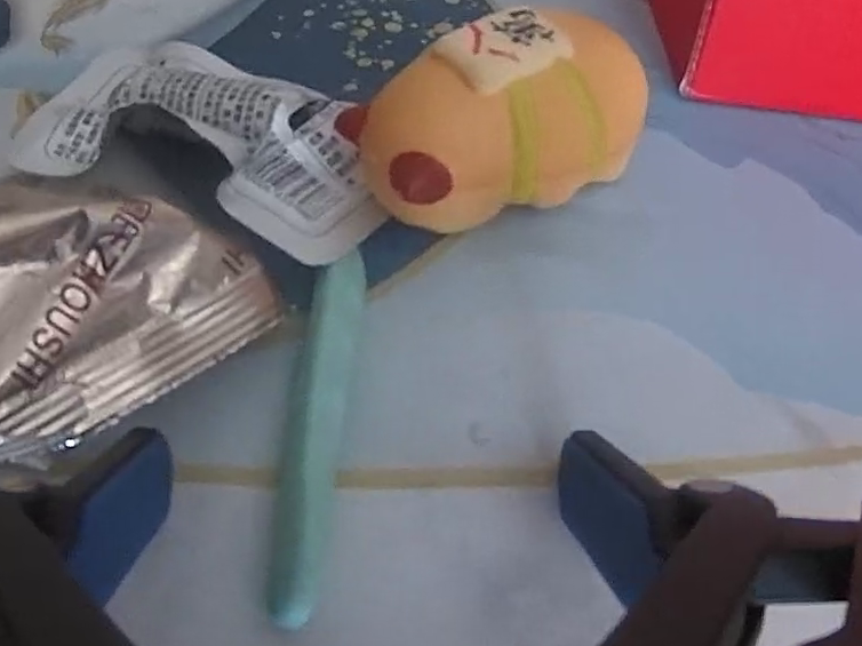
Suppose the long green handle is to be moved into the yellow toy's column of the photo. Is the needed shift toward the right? yes
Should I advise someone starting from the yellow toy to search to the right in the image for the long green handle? no
